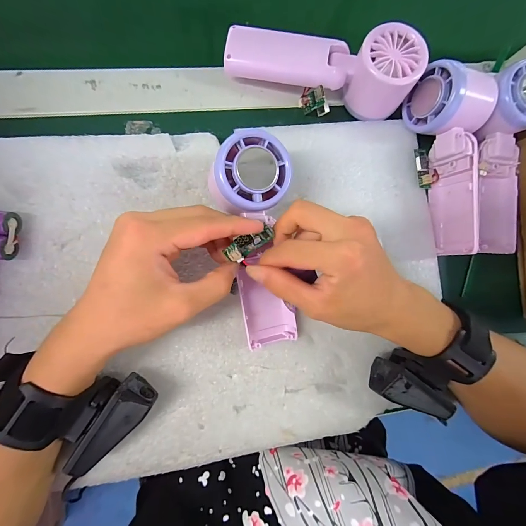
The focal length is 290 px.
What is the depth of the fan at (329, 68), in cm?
25.1
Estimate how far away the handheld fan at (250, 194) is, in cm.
22.7
